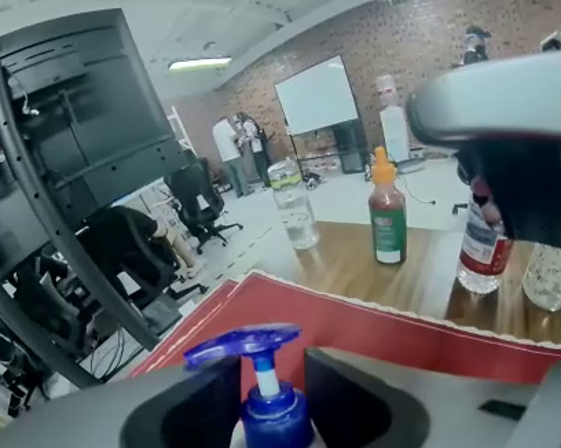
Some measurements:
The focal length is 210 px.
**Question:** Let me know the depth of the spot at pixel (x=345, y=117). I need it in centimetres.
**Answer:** The camera is 294.0 cm from the spot at pixel (x=345, y=117).

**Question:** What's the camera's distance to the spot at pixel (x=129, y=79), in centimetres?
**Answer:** Around 54.8 cm.

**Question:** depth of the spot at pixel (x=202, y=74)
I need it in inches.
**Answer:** Somewhere near 158.9 in.

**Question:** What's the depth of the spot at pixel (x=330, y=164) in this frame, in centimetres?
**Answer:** 366.9 cm.

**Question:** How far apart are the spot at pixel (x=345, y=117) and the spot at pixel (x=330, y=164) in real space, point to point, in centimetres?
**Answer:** The distance is about 90.6 cm.

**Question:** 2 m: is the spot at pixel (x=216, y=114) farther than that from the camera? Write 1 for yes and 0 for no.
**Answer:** 1

